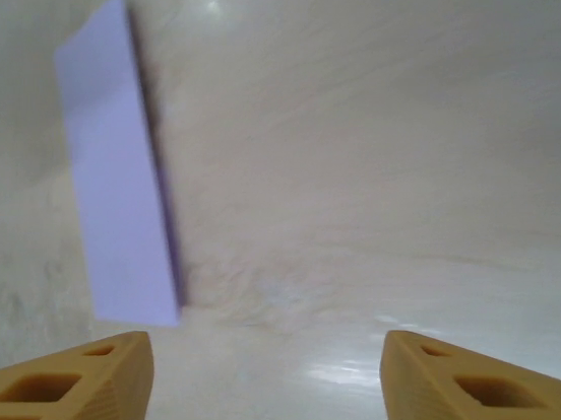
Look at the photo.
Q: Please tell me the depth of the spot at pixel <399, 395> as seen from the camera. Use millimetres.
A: 84
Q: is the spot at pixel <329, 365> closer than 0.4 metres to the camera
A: Yes.
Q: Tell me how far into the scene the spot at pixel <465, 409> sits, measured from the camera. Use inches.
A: 2.4
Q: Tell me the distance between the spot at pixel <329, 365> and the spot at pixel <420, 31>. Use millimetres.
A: 154
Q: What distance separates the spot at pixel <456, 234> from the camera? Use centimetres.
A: 15.9
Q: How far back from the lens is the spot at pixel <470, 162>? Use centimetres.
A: 15.3
